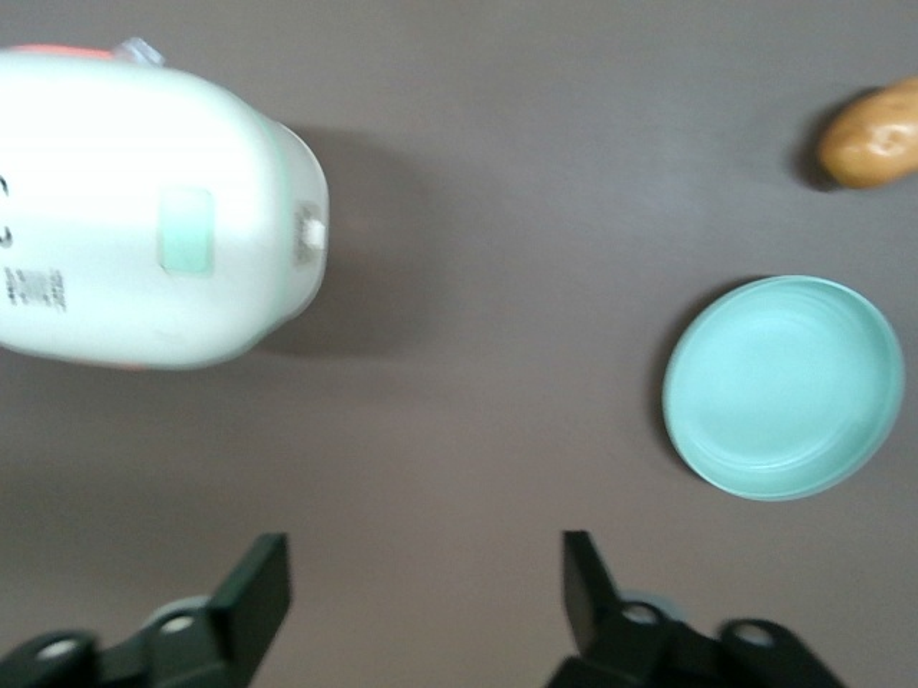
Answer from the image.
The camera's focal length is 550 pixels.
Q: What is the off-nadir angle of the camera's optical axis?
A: 12 deg.
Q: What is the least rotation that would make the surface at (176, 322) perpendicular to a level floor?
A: 70 deg.
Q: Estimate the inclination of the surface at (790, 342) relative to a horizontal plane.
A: 1 deg.
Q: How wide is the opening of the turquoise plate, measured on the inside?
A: 190 mm.
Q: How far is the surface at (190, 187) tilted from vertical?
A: 82 deg.
